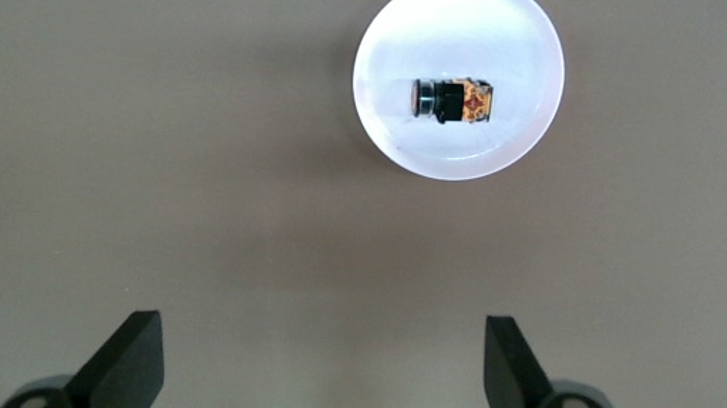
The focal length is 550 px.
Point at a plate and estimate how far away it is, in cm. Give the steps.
Location: (464, 26)
Opposite edges: (384, 152), (534, 2)
Size in the image = sqrt((534 - 384)^2 + (152 - 2)^2) = 212 px
Physical size ≈ 18.5 cm
Distance = focal length * physical size / size in the image = 550 * 18.5 / 212 = 48.0 cm
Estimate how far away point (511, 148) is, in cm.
51.3
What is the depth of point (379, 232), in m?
0.549
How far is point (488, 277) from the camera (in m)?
0.564
